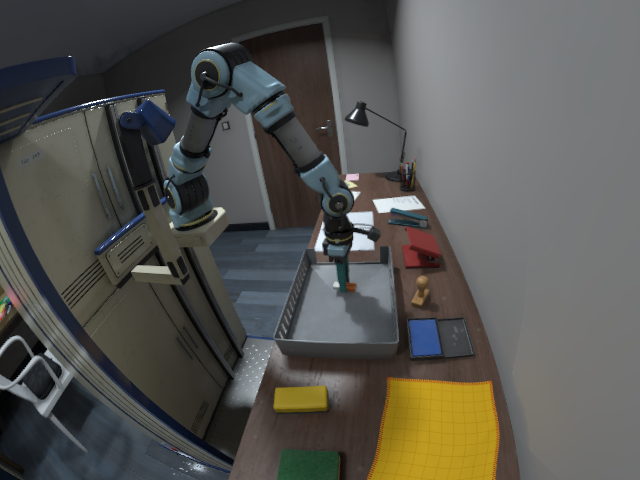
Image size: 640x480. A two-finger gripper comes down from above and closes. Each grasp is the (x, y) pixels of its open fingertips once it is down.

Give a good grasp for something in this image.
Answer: [[405, 340], [443, 337]]

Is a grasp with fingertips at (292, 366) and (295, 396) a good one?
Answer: No

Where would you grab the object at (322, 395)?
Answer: [[303, 384], [306, 421]]

